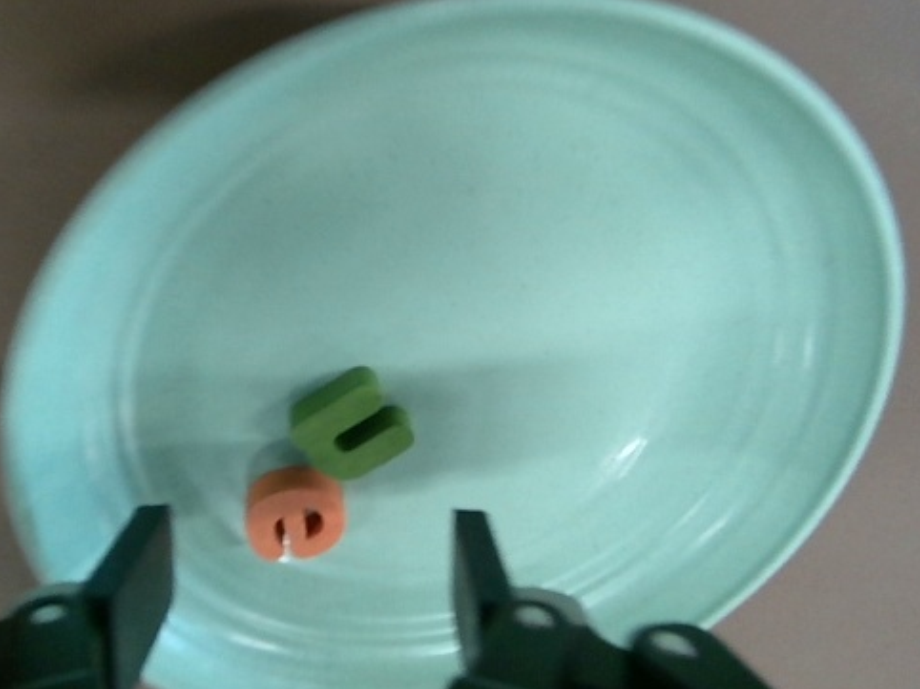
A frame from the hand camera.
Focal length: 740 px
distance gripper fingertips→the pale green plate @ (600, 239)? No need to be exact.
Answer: About 9 centimetres.
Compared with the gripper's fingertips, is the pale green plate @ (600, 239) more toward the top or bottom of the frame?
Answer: Top.
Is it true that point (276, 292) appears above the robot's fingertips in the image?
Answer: Yes.
